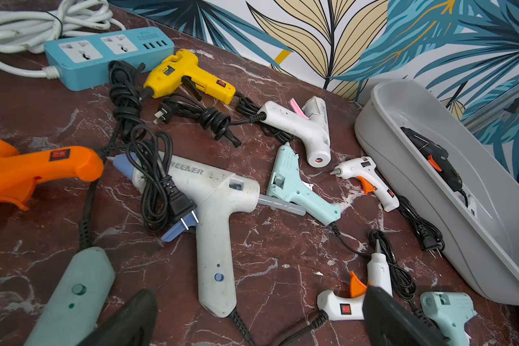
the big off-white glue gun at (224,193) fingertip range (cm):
16.2
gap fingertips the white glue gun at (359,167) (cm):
36.8
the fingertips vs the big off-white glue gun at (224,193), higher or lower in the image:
lower
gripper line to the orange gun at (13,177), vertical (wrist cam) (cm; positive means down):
-0.3
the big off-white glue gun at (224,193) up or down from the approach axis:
down
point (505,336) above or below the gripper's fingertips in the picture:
below
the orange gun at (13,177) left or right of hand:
left
